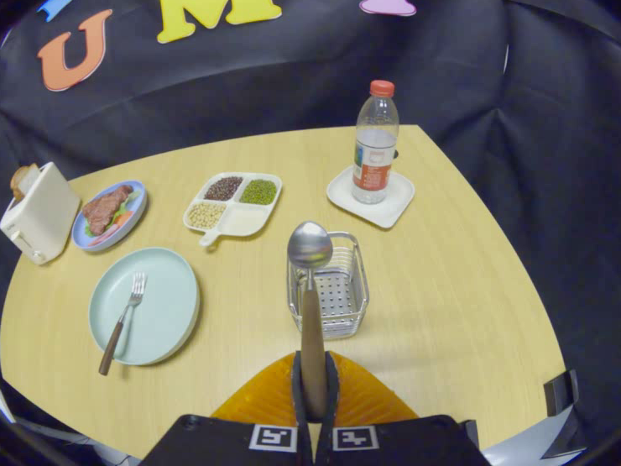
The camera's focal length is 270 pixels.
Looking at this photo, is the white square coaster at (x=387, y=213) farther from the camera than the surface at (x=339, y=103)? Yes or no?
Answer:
no
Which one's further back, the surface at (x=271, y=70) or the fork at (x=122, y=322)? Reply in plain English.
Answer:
The surface at (x=271, y=70).
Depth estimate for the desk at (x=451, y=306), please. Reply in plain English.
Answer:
Roughly 30.0 cm from the viewpoint.
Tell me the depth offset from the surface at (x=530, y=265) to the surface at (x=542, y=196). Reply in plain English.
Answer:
Approximately -8.6 cm.
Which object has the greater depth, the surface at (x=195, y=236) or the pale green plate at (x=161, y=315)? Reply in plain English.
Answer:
The surface at (x=195, y=236) lies farther out.
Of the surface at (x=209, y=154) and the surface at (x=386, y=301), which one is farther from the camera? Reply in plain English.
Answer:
The farther one is the surface at (x=209, y=154).
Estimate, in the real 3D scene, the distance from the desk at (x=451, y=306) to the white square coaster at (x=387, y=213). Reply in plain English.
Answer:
Around 20.0 cm.
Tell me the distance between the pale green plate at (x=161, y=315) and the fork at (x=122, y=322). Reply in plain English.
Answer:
Straight line: 6.9 cm.
